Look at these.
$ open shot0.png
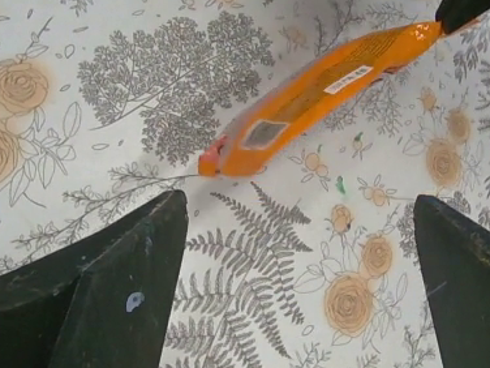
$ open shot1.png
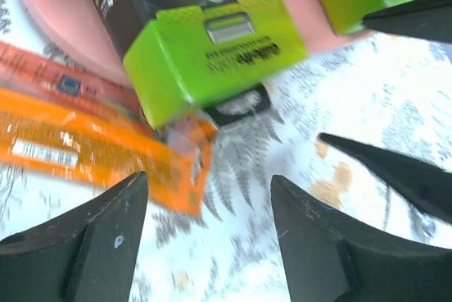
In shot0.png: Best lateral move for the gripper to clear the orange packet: left.
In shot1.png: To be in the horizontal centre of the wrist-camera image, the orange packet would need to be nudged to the right.
